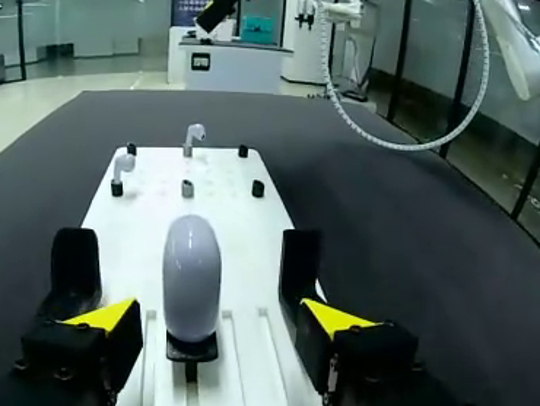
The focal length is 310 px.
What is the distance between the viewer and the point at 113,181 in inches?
9.23

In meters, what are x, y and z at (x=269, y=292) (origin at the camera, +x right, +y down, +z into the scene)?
(0.000, 0.053, 0.177)

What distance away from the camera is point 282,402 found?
11.8cm

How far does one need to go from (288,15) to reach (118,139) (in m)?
4.142

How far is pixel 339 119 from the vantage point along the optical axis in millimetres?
565

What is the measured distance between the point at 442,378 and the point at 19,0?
19.134 feet

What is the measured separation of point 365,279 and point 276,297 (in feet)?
0.220

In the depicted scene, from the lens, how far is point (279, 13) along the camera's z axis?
383.7 cm

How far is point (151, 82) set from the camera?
11.133 ft

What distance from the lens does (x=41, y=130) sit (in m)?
0.369

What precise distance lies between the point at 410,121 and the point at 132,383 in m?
3.360

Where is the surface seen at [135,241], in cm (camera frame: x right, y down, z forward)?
(-9.1, 2.7, 19.5)

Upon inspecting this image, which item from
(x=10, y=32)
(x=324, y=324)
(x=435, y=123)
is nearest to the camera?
(x=324, y=324)

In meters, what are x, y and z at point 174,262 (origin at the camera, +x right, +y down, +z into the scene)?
(-0.034, 0.022, 0.106)

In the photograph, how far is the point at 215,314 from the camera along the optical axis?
4.54 inches

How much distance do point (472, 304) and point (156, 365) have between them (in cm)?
21.2

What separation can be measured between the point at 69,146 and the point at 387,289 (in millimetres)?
382

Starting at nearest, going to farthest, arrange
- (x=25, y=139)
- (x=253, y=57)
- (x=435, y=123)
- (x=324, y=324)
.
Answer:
1. (x=324, y=324)
2. (x=25, y=139)
3. (x=253, y=57)
4. (x=435, y=123)

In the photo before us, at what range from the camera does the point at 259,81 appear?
228.0 centimetres

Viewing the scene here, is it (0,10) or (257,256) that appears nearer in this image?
(257,256)

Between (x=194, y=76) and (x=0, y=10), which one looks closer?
(x=194, y=76)

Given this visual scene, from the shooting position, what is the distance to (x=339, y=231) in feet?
0.810

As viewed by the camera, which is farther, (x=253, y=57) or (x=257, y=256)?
(x=253, y=57)
